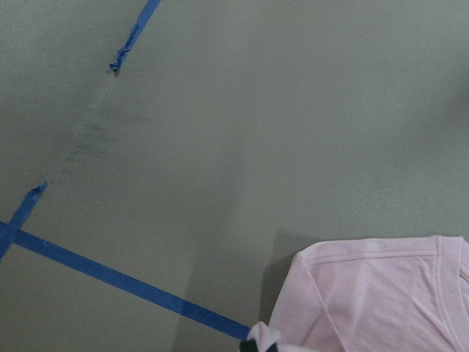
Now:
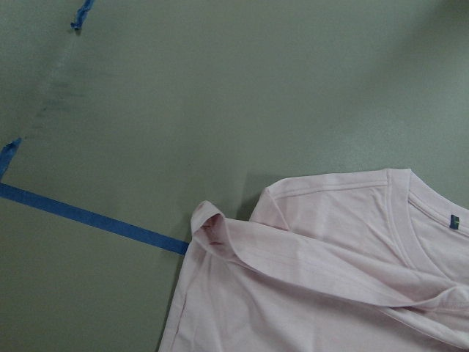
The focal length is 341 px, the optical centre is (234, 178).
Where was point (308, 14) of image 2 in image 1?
[354, 63]
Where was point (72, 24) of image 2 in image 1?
[110, 65]
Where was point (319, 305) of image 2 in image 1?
out of view
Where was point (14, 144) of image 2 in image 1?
[39, 188]
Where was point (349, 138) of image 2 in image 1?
[394, 199]
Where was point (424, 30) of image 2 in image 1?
out of view
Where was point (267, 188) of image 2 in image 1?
[299, 253]
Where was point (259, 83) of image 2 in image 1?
[298, 135]
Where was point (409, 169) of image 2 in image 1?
[461, 238]
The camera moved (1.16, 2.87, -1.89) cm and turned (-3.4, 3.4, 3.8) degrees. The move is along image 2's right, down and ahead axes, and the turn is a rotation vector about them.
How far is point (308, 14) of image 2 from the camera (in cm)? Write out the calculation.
Match in image 1: (354, 63)
Lens distortion: small
Without the rotation = (354, 63) rotated by (3.4, -3.4, -3.8) degrees = (326, 35)
Shift in y = 35 − 14 = 21 px
Pixels from centre = 35 − 178 = -143 px
Depth = (focal length × move down − pixels from centre × move ahead) ÷ shift = (341 × 2.87 − (-143) × (-1.89)) ÷ 21 = (978.67 − 270.27) ÷ 21 = 708.4 ÷ 21 = 33.7 cm
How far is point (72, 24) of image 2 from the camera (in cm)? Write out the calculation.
Match in image 1: (110, 65)
Lens distortion: small
Without the rotation = (110, 65) rotated by (3.4, -3.4, -3.8) degrees = (75, 49)
Shift in y = 49 − 24 = 25 px
Pixels from centre = 49 − 178 = -129 px
Depth = (focal length × move down − pixels from centre × move ahead) ÷ shift = (341 × 2.87 − (-129) × (-1.89)) ÷ 25 = (978.67 − 243.81) ÷ 25 = 734.86 ÷ 25 = 29.4 cm
